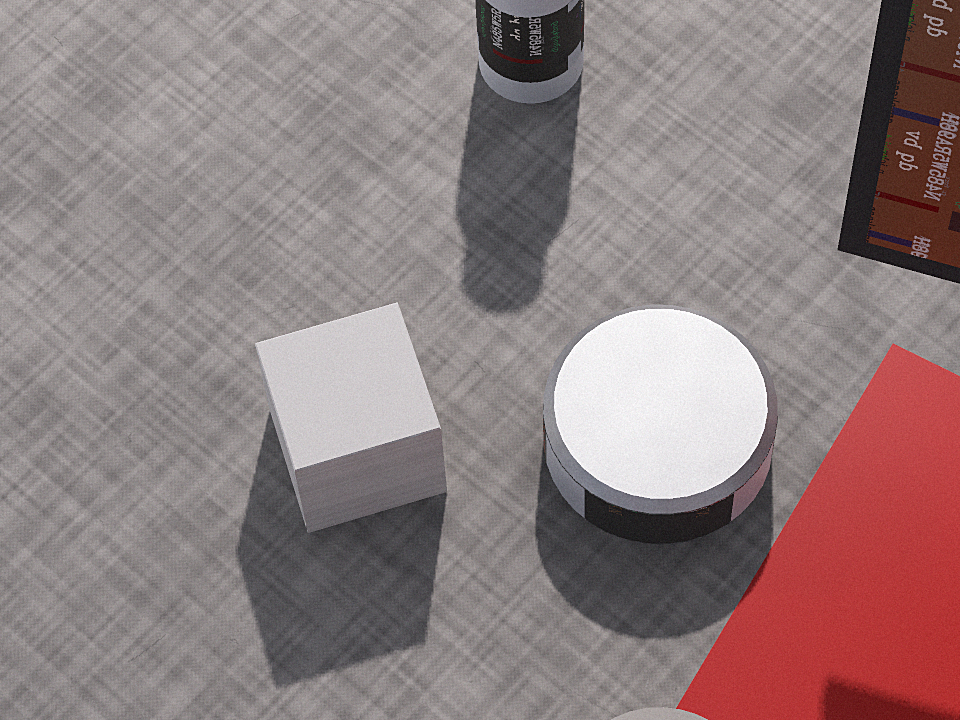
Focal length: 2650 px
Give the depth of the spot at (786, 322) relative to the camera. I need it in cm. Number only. 101.0
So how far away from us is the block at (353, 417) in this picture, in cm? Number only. 93.6
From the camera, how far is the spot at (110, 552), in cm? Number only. 97.4
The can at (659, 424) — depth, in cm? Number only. 95.2
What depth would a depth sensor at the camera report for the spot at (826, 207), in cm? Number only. 103.3
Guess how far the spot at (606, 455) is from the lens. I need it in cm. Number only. 94.7
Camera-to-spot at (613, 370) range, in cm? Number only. 96.3
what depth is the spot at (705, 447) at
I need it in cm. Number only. 94.8
